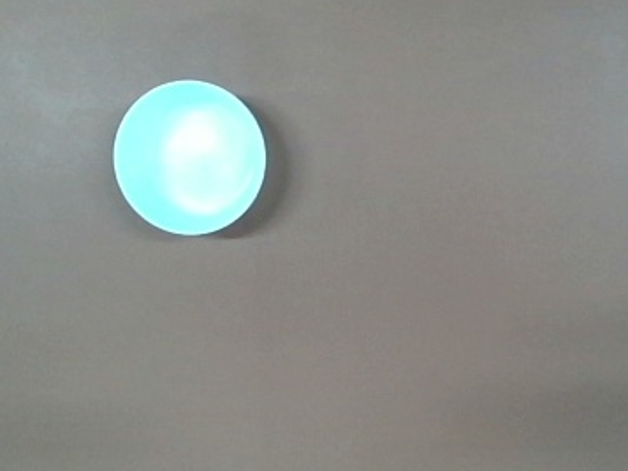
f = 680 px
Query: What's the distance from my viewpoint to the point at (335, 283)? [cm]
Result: Roughly 57.8 centimeters
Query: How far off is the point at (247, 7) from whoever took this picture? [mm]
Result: Roughly 563 millimeters
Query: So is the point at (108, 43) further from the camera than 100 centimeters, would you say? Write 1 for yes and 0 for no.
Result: 0
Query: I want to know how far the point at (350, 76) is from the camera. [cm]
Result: Roughly 56.1 centimeters
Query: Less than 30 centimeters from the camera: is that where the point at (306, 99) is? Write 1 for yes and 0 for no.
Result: 0
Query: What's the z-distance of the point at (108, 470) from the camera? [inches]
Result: Roughly 24.1 inches
